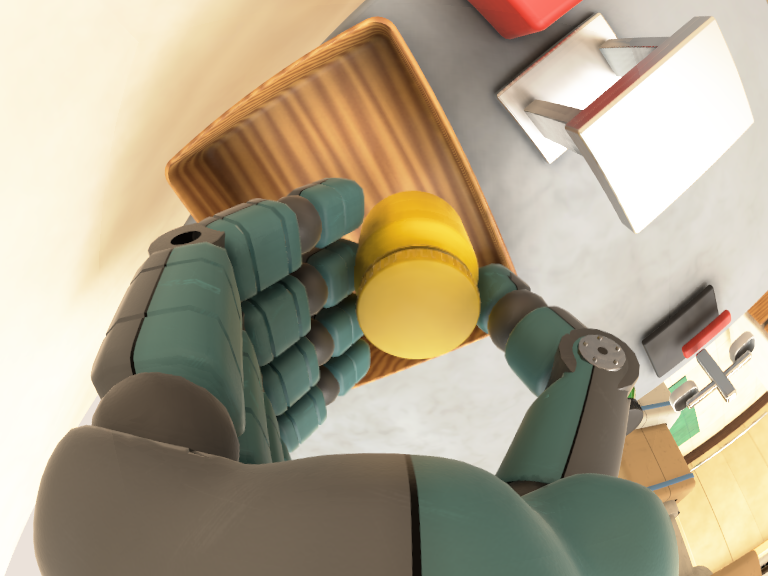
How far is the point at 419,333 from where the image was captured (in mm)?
141

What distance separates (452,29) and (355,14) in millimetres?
59

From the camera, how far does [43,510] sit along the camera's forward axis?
0.89 inches

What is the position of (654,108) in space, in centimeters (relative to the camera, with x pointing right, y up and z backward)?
(11.0, 7.3, -10.6)

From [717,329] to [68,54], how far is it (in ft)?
2.009

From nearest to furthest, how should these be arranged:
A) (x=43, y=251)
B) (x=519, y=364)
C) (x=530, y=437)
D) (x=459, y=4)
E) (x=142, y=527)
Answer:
(x=142, y=527), (x=530, y=437), (x=519, y=364), (x=459, y=4), (x=43, y=251)

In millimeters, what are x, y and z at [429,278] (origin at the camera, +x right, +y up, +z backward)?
(16, 3, -128)

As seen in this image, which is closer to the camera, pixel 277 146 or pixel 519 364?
pixel 519 364

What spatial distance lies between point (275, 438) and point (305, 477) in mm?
87

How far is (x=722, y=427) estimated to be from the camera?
1904 millimetres

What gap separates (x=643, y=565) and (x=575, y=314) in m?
0.294

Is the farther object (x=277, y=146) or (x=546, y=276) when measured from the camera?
(x=546, y=276)

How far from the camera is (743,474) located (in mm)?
1533

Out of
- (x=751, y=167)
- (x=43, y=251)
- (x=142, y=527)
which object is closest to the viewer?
(x=142, y=527)

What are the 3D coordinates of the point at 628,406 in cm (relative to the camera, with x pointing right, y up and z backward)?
(7.9, -3.8, -9.4)

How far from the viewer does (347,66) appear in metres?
0.191

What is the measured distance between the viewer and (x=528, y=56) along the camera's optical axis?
0.185m

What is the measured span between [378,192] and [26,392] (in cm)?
72.2

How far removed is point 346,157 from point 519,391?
27.9cm

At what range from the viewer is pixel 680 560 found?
38.3 cm

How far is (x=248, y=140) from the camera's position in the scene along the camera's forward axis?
0.709ft

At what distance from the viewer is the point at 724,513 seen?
1481 millimetres
